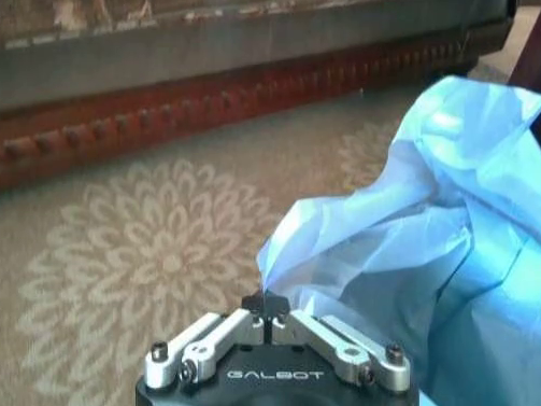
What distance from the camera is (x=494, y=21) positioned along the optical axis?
1127 mm

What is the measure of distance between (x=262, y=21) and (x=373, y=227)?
0.473m

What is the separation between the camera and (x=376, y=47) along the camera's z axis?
2.869ft

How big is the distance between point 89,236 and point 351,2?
22.32 inches

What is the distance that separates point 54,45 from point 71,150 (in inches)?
5.16

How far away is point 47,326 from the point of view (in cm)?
47.6

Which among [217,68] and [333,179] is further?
[333,179]

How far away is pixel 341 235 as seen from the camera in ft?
0.868

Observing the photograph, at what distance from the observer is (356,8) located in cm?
77.0

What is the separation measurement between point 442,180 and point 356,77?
2.040ft

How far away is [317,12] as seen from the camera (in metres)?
0.715

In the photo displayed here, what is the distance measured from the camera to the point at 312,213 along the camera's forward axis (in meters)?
0.259

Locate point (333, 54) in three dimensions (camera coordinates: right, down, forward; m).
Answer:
(0.143, -0.255, 0.801)

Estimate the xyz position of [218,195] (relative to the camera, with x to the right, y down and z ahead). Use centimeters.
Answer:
(-10.4, -1.2, 69.7)

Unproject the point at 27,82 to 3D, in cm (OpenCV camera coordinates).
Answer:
(-34.9, -13.0, 47.3)

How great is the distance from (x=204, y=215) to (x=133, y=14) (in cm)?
30.2

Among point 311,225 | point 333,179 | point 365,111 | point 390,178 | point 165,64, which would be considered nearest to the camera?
point 311,225

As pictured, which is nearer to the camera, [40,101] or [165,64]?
[40,101]

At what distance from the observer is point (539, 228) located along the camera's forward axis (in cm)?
26.3

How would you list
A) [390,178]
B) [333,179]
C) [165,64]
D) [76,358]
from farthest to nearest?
[333,179] → [165,64] → [76,358] → [390,178]

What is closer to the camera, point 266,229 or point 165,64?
point 165,64

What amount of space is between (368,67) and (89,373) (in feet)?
2.511

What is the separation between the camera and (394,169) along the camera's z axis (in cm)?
29.9
